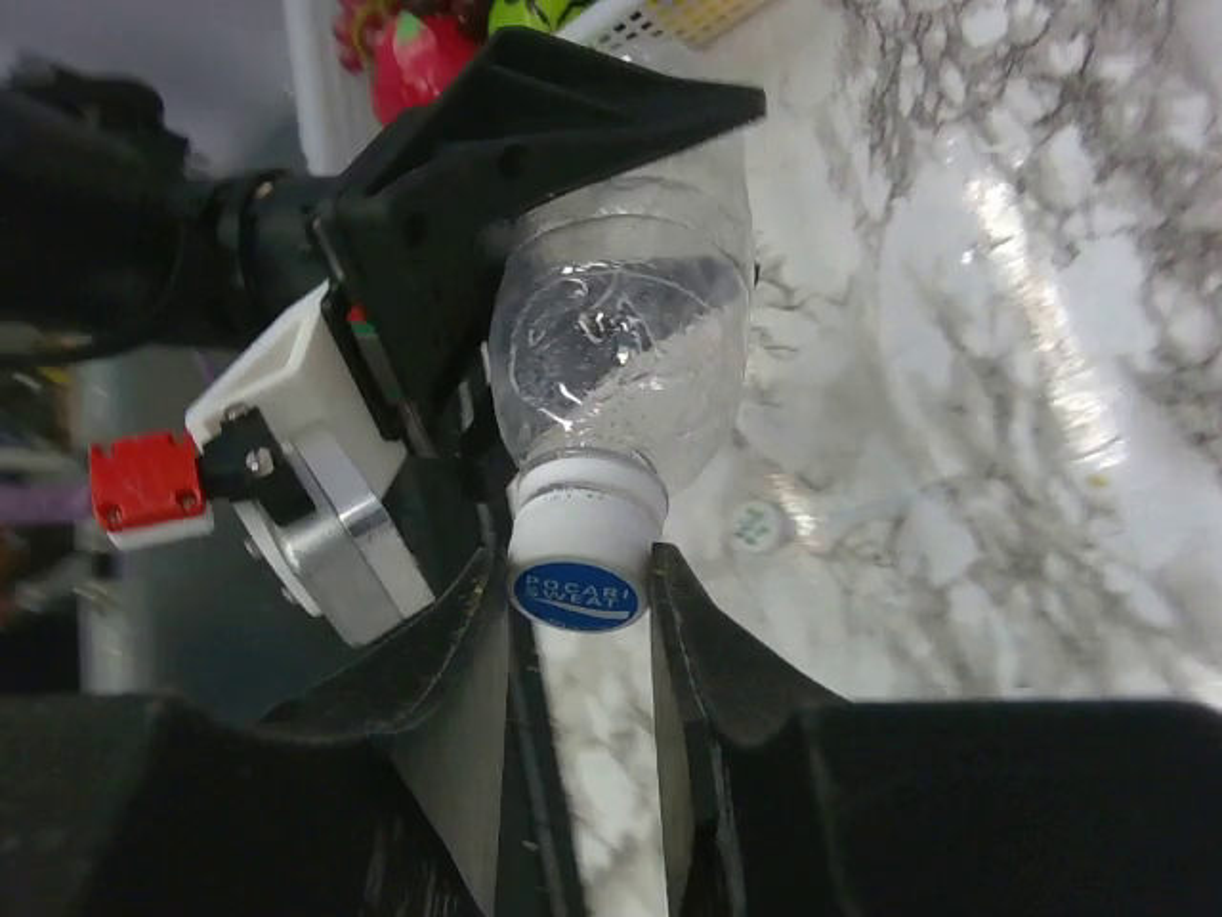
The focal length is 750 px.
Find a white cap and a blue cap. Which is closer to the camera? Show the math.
White cap: at (764, 522), depth ≈ 41.8 cm
Blue cap: at (581, 595), depth ≈ 14.0 cm
Compare the depths: 14.0 < 41.8
Answer: blue cap
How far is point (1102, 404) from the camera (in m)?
0.334
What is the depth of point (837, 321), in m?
0.405
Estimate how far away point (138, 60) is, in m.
0.668
